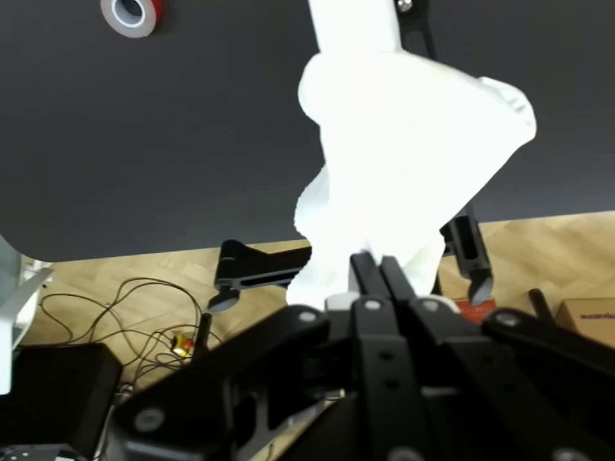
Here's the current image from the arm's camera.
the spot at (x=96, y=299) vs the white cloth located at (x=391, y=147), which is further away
spot at (x=96, y=299)
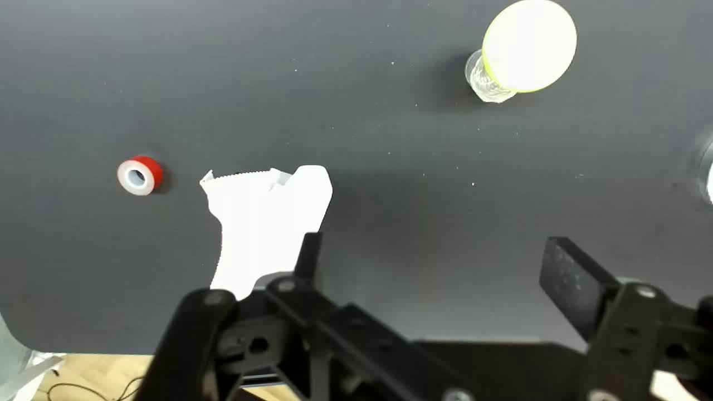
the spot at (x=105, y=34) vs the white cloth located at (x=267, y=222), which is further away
spot at (x=105, y=34)
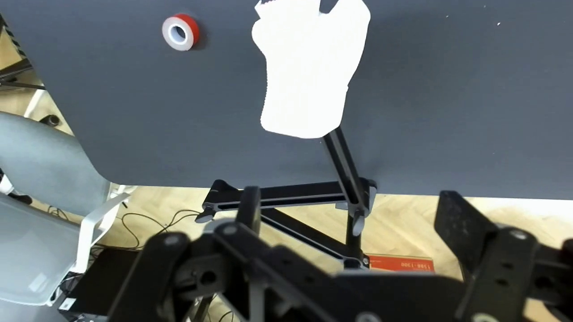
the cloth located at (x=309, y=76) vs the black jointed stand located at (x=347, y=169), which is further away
black jointed stand
